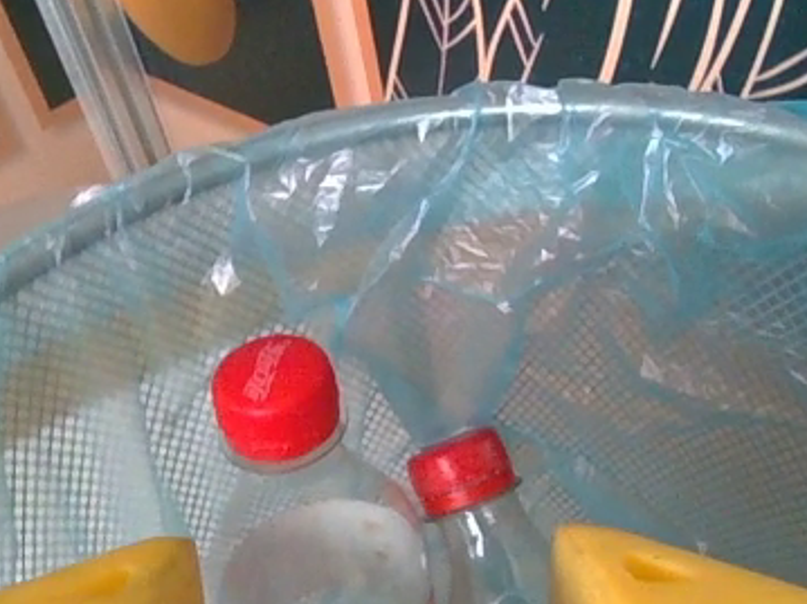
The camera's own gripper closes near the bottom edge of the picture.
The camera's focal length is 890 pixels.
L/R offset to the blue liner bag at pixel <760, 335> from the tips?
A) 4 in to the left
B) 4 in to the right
B
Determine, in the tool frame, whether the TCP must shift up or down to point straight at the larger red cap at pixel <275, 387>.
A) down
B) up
A
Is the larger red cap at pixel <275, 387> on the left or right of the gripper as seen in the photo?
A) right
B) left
B
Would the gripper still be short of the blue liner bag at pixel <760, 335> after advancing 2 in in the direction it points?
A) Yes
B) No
A
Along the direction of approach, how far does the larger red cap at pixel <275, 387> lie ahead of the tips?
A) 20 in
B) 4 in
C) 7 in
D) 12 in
B
